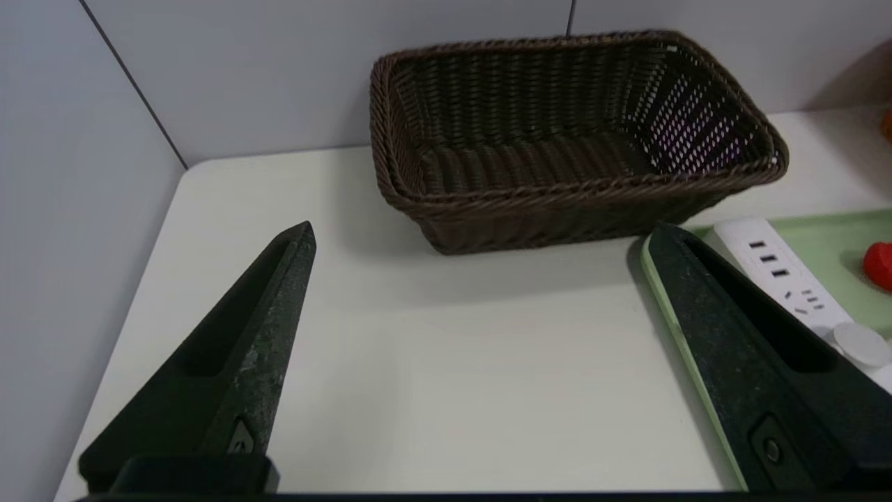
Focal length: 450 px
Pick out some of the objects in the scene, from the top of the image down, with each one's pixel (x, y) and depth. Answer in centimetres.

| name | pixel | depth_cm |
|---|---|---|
| brown wicker basket | [509, 143] | 46.9 |
| white power strip | [752, 245] | 34.8 |
| green tray | [833, 247] | 38.1 |
| red strawberry | [877, 260] | 35.2 |

